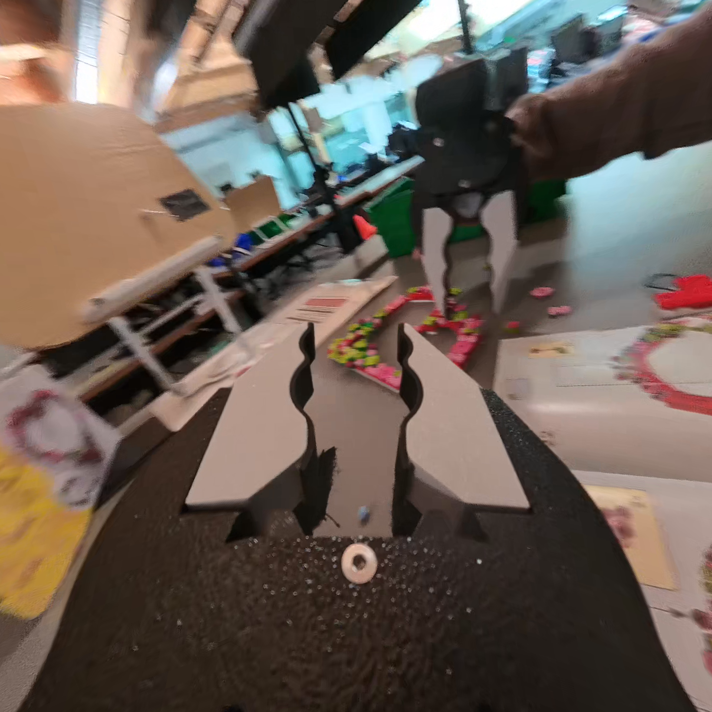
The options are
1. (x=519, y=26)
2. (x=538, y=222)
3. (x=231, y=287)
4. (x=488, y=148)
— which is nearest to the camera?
(x=488, y=148)

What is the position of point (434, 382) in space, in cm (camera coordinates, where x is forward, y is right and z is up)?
(9.6, 2.5, -0.9)

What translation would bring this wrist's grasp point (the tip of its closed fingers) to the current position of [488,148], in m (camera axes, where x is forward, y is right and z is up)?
(0.089, 0.107, 0.152)

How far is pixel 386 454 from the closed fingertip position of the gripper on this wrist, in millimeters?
110

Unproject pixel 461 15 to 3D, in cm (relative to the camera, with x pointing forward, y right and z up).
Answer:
(109.3, 38.5, 124.6)

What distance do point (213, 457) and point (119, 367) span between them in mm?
1640

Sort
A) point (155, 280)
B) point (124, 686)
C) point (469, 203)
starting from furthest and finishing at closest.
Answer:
point (155, 280)
point (469, 203)
point (124, 686)

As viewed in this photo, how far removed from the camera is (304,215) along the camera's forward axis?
7.953ft

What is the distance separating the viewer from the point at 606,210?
1.224ft

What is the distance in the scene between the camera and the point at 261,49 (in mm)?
470

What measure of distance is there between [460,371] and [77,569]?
0.359 metres

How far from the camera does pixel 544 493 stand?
64 millimetres

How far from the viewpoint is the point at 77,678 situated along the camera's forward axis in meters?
0.041

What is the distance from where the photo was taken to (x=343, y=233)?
0.743 m

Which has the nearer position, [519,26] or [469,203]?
[469,203]

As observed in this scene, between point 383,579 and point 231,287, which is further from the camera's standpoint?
point 231,287

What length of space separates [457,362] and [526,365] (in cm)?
5.0

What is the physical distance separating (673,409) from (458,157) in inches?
9.10

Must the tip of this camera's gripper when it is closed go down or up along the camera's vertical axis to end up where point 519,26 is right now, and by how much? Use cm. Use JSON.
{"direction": "up", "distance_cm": 431.5}

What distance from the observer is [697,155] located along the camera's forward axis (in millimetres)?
387

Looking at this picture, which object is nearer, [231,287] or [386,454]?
[386,454]

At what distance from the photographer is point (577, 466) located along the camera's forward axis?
156 mm

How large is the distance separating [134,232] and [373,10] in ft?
1.847

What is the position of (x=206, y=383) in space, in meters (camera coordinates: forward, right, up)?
(0.444, -0.223, -0.042)

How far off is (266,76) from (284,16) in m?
0.083

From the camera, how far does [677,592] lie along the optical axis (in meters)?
0.110

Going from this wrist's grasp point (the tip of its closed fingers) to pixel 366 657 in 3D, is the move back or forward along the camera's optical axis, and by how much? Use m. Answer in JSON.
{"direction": "back", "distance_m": 0.112}
